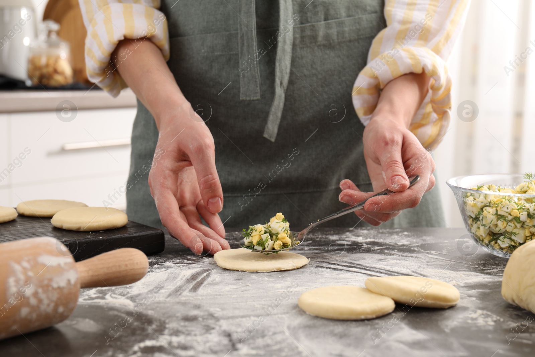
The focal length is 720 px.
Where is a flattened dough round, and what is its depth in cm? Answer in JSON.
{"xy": [258, 260], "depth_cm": 69.9}
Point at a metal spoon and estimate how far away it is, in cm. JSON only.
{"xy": [330, 216], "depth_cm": 72.9}
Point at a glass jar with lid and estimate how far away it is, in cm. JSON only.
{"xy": [49, 58], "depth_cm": 159.5}
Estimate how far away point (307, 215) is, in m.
0.928
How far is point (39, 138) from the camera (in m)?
1.349
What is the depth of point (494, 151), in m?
1.489
